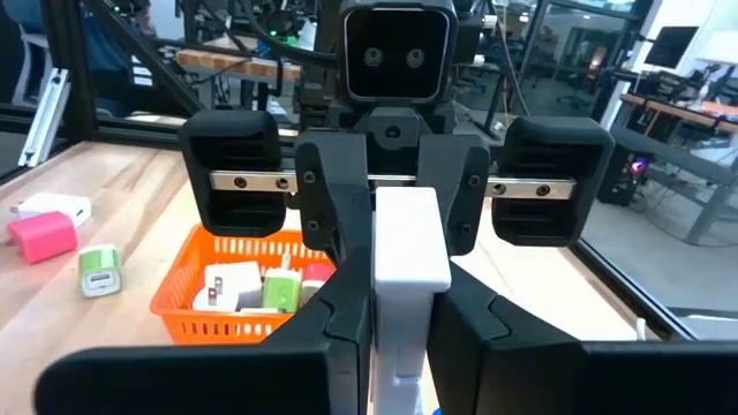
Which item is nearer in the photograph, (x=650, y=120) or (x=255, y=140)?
(x=255, y=140)

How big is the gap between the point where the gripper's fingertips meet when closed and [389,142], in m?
0.076

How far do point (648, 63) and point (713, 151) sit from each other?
1.116 m

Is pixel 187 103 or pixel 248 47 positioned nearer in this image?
pixel 187 103

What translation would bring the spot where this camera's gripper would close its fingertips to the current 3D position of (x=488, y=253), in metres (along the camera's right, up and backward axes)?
(0.146, -0.045, -0.376)

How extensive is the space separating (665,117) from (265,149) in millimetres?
3842

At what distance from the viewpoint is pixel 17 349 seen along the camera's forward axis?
263 millimetres

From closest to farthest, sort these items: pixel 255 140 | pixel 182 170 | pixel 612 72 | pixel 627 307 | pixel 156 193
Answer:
pixel 255 140, pixel 627 307, pixel 156 193, pixel 182 170, pixel 612 72

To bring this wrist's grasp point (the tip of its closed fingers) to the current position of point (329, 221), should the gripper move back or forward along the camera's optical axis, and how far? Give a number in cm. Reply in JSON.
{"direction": "forward", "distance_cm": 4.9}

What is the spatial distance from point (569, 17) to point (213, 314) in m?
4.966

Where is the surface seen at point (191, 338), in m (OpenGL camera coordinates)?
(-0.123, -0.094, -0.262)

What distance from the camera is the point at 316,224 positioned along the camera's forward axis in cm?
16.5

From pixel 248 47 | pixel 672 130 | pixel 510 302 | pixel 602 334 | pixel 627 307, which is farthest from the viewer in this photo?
pixel 672 130

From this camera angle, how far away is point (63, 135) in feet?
1.843

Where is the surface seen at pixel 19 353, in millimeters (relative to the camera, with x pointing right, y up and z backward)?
(-243, -105, -261)

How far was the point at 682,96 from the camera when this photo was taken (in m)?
2.914

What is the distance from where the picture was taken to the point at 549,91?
4.383 metres

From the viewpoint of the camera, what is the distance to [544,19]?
4.156 meters

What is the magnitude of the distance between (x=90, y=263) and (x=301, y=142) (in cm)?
26.7

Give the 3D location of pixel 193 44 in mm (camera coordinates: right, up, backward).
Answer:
(-754, 691, -1622)

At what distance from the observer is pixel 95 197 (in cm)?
45.0

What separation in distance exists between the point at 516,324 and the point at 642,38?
476.4cm

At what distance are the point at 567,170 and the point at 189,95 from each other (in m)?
0.576

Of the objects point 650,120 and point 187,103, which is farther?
point 650,120

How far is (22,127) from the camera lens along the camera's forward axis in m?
0.572

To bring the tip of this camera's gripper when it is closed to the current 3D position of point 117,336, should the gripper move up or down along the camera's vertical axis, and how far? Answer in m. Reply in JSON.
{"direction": "down", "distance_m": 0.083}

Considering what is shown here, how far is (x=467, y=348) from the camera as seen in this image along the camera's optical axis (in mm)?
66
